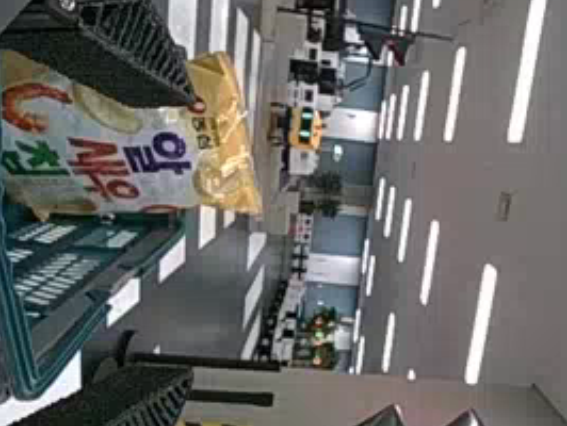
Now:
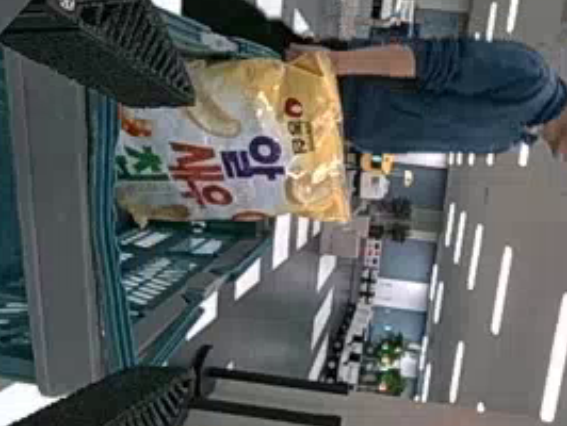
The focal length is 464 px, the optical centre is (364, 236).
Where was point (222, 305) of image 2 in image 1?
[146, 288]
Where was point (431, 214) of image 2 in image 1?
[361, 188]
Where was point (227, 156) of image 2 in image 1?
[130, 151]
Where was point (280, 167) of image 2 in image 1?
[186, 162]
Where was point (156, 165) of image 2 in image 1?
[54, 160]
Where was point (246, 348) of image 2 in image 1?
[174, 330]
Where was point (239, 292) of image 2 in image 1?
[164, 275]
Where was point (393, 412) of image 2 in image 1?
[324, 385]
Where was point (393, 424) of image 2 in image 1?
[325, 397]
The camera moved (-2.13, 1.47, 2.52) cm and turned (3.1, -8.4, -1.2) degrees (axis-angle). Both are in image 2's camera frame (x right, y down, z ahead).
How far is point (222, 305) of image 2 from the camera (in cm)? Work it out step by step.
Match in image 1: (146, 288)
Lens distortion: small
With the camera's turn undone = (146, 288) rotated by (-3.1, 8.4, 1.2) degrees = (222, 306)
Parallax in y = 306 − 305 = 1 px, too small to triangulate
Depth ≈ 298.8 cm
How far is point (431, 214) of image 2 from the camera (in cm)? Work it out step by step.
Match in image 1: (361, 188)
Lens distortion: small
With the camera's turn undone = (361, 188) rotated by (-3.1, 8.4, 1.2) degrees = (430, 214)
Parallax in x = 430 − 431 = -1 px, too small to triangulate
Depth ≈ 1303.2 cm
